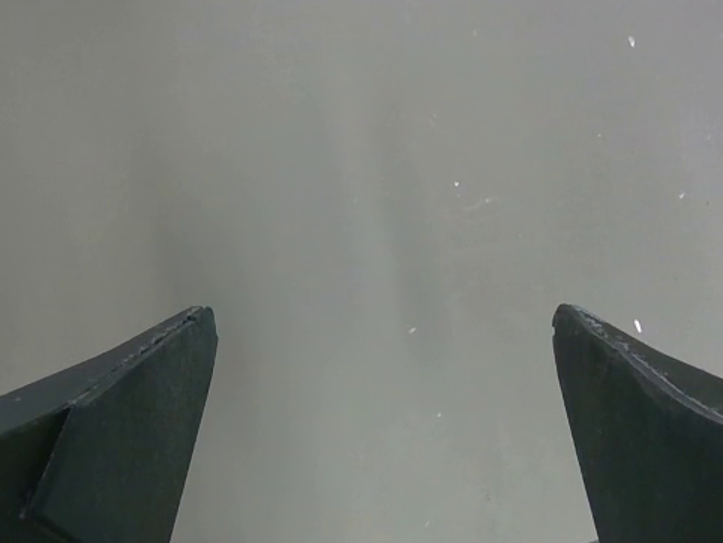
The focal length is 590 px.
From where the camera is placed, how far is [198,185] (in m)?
0.344

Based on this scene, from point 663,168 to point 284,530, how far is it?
320mm

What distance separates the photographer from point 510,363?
0.351 metres

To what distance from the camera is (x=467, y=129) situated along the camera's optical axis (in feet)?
1.180

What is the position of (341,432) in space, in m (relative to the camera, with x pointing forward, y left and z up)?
(0.340, 0.011, -0.092)

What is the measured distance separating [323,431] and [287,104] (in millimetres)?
194

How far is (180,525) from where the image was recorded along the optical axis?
330 mm

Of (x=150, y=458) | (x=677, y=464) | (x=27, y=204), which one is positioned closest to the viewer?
(x=677, y=464)

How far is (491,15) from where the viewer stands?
14.44 inches

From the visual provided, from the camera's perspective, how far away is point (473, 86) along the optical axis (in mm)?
362

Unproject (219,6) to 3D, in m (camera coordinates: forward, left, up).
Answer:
(0.353, 0.087, 0.162)

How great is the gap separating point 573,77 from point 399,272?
17.1cm

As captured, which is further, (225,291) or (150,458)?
(225,291)

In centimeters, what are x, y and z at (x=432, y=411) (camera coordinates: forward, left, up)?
(34.5, -4.2, -8.2)

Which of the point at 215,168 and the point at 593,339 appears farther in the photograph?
the point at 215,168

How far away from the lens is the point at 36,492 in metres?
0.077

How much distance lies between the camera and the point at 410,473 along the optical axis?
0.342 meters

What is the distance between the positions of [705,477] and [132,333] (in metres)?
0.311

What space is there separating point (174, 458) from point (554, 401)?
278 millimetres

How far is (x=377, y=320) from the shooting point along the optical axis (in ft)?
1.136

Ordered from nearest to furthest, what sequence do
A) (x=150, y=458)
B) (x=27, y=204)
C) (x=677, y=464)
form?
(x=677, y=464)
(x=150, y=458)
(x=27, y=204)

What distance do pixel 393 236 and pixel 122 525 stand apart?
0.866 feet

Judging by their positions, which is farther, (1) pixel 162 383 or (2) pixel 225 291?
(2) pixel 225 291
